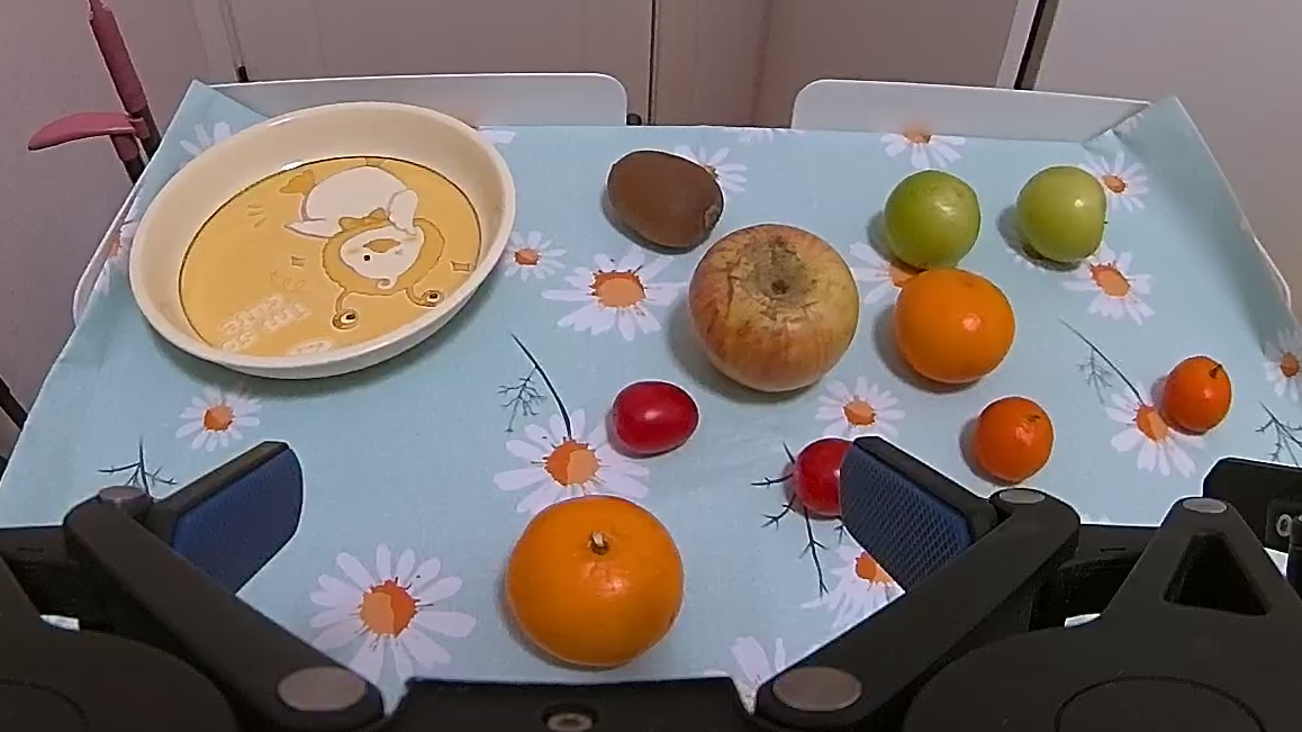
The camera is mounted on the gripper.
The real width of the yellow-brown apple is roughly 0.070 m.
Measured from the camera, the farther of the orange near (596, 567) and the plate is the plate.
